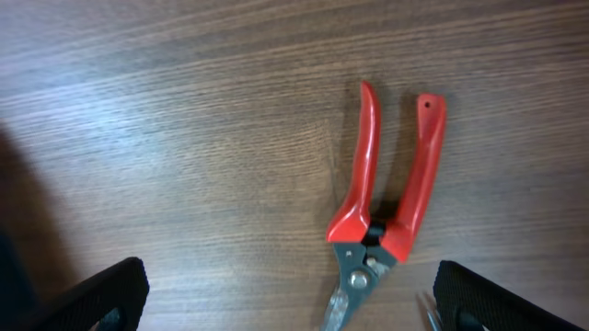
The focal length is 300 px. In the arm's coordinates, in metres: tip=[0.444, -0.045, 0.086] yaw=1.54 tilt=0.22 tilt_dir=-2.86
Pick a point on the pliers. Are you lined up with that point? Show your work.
Pliers: pixel (373, 242)
Where the gripper would land: (302, 187)
Gap right in the picture ~ 0.043 m
Gap up in the picture ~ -0.029 m
Picture right, in the arm's axes = (cos(yaw), sin(yaw)) = (cos(1.54), sin(1.54)) = (0.031, 1.000)
Picture up, in the arm's axes = (-sin(yaw), cos(yaw)) = (-1.000, 0.031)
Move = gap right * picture right + gap up * picture up = 0.043 * (0.031, 1.000) + (-0.029) * (-1.000, 0.031) = (0.030, 0.042) m
Goal = tip + move = (0.444, -0.045) + (0.030, 0.042) = (0.474, -0.003) m
Distance to move = sqrt(0.030**2 + 0.042**2) = 0.052 m
Lined up (within 0.02 m)? 0.052 >= 0.02, so no
